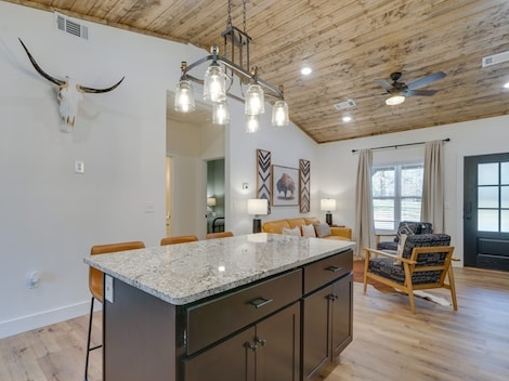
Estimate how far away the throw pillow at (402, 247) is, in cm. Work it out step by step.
Edge pixels: (404, 234), (398, 257)
Real span ≈ 28.1 cm
Span in the image = √((404 - 398)² + (257 - 234)²) = 24 px
Focal length ≈ 280 px
Depth = focal length · real span / span in the image = 280 · 28.1 / 24 = 327.8 cm
